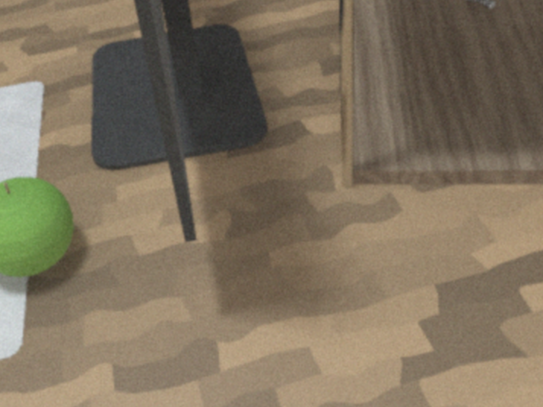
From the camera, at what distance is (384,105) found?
670 millimetres

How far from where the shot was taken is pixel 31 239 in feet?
1.717

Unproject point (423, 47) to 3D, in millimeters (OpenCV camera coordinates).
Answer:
(156, -161, 733)

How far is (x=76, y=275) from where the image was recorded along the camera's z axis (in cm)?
56.8

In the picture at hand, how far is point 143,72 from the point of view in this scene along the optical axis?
74.9 cm

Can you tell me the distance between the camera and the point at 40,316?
1.778 ft

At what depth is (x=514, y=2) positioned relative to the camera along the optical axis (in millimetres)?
783

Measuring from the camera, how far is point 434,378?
490 millimetres

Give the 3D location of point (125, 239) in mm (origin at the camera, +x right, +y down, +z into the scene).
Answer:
(-122, 30, 592)

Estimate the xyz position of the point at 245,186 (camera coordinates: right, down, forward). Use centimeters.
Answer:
(-2.3, -1.6, 62.8)

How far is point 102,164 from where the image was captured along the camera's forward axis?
64.9 centimetres

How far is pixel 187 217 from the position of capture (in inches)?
18.21
